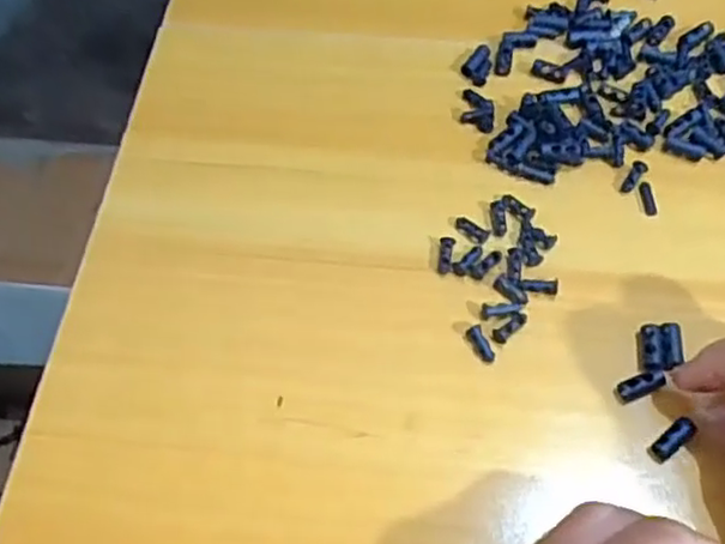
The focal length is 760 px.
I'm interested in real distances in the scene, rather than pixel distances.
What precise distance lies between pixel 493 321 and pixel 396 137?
0.110 metres

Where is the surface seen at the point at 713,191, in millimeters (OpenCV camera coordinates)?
(165, -38, 363)

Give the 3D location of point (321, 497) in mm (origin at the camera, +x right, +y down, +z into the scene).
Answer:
(-16, 88, 298)

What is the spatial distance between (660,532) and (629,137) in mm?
197

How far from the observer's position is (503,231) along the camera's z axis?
352 millimetres

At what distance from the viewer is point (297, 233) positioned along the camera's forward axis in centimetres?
35.8

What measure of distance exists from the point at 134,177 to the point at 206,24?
0.103 metres

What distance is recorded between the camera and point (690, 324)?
32.3cm

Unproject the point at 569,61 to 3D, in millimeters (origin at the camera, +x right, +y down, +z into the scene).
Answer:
(108, -110, 400)

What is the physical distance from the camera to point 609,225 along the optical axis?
35.2 centimetres

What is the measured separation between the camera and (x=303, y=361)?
0.328 meters

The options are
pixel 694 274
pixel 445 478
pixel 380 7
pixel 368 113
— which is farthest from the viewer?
pixel 380 7

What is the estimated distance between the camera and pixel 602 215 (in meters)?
0.355

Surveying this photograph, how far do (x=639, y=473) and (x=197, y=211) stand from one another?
22.4 cm

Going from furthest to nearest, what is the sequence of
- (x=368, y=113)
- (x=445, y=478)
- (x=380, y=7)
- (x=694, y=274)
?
(x=380, y=7)
(x=368, y=113)
(x=694, y=274)
(x=445, y=478)

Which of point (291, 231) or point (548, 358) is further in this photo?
point (291, 231)

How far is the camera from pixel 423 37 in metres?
0.417

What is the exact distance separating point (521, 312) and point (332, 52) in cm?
17.9

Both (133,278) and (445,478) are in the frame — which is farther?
(133,278)

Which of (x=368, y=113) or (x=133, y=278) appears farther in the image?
(x=368, y=113)

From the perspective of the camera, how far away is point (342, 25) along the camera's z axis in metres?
0.424

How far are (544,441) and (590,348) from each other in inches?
1.80

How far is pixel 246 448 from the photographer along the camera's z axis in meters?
0.311
